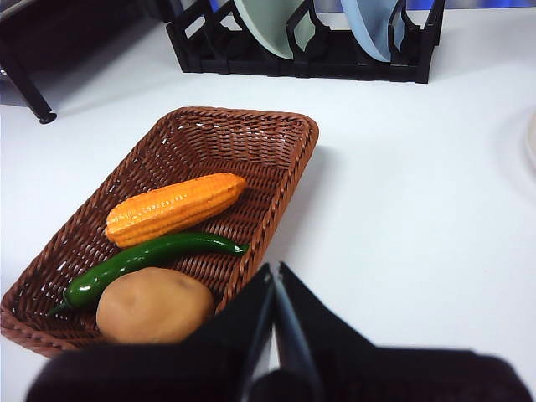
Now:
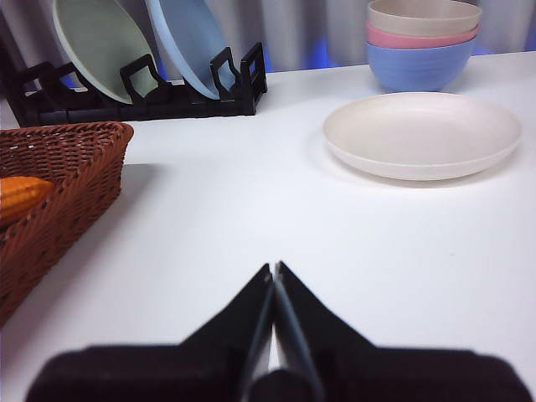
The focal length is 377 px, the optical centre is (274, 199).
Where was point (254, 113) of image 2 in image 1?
[427, 80]
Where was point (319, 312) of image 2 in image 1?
on the gripper
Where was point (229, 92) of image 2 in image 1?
[400, 53]
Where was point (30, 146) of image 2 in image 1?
[215, 125]
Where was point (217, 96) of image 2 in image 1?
[387, 59]
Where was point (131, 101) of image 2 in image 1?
[292, 57]
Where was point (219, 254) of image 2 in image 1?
[408, 285]
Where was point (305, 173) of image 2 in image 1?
[498, 187]
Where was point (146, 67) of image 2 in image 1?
[307, 12]
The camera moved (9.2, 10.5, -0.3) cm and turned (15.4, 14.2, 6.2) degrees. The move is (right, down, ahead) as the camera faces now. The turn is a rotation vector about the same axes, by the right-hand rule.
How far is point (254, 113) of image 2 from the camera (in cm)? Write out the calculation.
Same point in image 1: (427, 80)
Lens distortion: small
Without the rotation = (427, 80) rotated by (-15.4, -14.2, -6.2) degrees = (314, 180)
Parallax in y = 180 - 113 = 67 px
Pixels from centre = 180 - 199 = -19 px
Depth = (focal length * move down - pixels from centre * move ahead) / parallax = (377 * 10.5 - (-19) * (-0.3)) / 67 = (3958.5 - 5.7) / 67 = 3952.8 / 67 = 59.0 cm
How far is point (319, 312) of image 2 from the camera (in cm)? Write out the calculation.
Same point in image 1: it moves with the camera, so can't triangulate
Depth: about 9.4 cm
